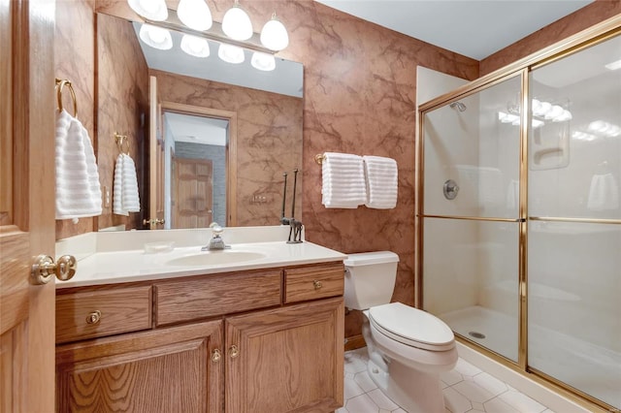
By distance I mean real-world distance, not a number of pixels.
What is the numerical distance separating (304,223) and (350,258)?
370mm

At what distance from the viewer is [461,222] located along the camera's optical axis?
6.76ft

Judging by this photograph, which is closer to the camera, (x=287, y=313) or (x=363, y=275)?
(x=287, y=313)

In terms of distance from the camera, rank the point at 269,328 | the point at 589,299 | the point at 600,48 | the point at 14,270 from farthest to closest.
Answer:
1. the point at 589,299
2. the point at 600,48
3. the point at 269,328
4. the point at 14,270

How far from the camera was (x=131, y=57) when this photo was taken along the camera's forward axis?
4.29 ft

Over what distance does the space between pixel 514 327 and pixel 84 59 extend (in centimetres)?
276

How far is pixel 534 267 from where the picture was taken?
65.9 inches

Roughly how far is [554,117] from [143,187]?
98.2 inches

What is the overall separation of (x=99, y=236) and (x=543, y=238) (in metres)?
2.54

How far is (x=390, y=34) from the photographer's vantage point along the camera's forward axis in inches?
77.6

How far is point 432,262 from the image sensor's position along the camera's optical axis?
2.12 metres

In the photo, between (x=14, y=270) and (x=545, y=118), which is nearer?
(x=14, y=270)

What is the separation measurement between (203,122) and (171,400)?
126cm

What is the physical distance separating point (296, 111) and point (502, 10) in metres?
1.56

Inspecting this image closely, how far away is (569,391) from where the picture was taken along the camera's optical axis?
1350 mm

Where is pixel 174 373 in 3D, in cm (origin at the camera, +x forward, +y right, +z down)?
(92, -48, 59)

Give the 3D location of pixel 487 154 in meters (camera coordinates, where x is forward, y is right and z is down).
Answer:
(2.05, 1.39, -0.41)

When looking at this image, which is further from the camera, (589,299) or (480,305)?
(480,305)

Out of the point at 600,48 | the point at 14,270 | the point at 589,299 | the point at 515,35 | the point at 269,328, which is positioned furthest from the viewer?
the point at 515,35

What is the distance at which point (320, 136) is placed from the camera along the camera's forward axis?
173 centimetres

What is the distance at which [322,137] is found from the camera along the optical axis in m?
1.74

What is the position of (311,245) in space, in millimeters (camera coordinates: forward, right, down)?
(1467, 8, 220)

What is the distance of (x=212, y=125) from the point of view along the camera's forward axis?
4.76 feet
